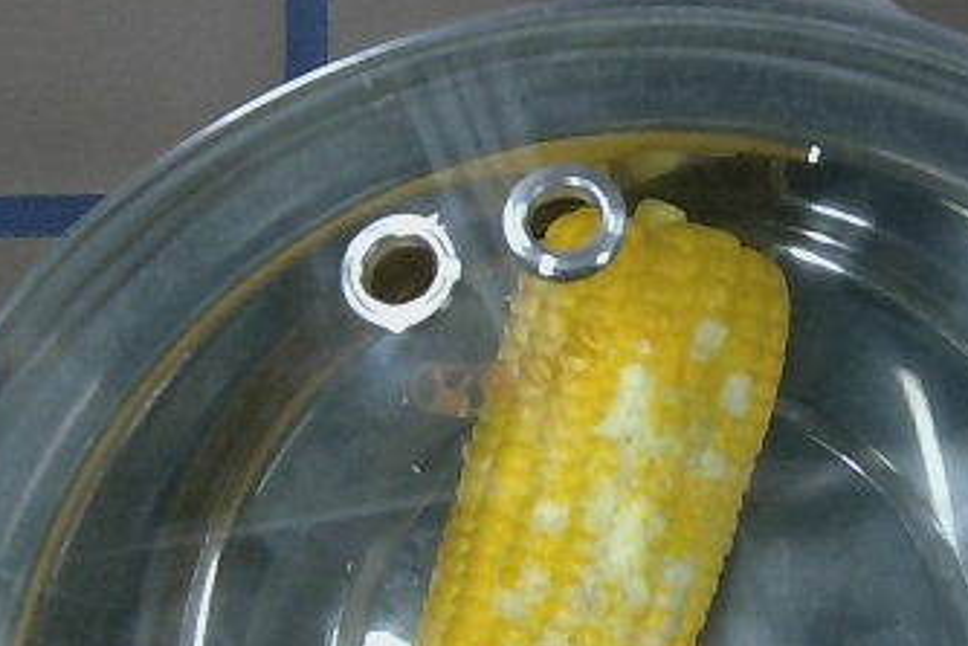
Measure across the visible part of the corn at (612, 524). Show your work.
True size: about 4.8 cm
Opposite edges: (462, 478), (722, 558)
Size in pixels = sqrt((722 - 462)^2 + (558 - 478)^2) = 272 px
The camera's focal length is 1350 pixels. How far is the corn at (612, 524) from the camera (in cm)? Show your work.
Distance from the camera = focal length * true size / size in pixels = 1350 * 4.8 / 272 = 23.8 cm
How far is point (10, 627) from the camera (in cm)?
20.3
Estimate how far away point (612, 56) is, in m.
0.193
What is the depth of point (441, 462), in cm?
26.9
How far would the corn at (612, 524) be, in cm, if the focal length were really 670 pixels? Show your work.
Distance from the camera = focal length * true size / size in pixels = 670 * 4.8 / 272 = 11.8 cm
